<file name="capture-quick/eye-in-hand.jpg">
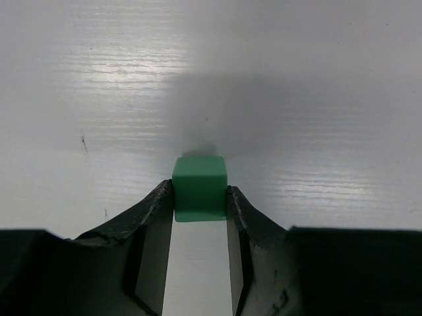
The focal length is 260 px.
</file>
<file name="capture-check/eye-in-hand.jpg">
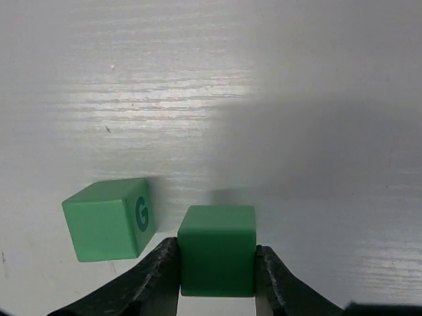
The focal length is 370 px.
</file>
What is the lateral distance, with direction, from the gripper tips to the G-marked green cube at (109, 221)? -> 47 mm to the left, more or less.
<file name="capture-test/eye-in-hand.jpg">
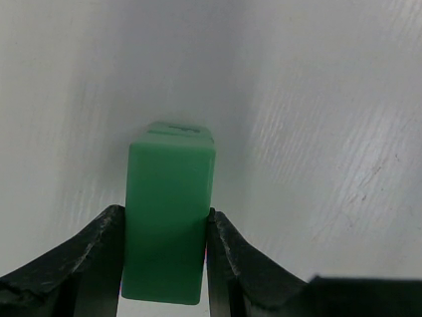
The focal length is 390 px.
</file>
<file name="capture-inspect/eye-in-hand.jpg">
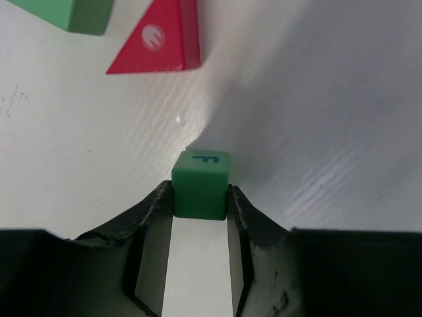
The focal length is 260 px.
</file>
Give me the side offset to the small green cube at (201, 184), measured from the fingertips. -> Maybe 1 mm to the right.
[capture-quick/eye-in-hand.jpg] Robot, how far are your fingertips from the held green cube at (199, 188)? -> It's 8 mm.
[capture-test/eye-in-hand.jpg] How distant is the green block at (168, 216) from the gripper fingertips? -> Around 12 mm to the green block at (168, 216).
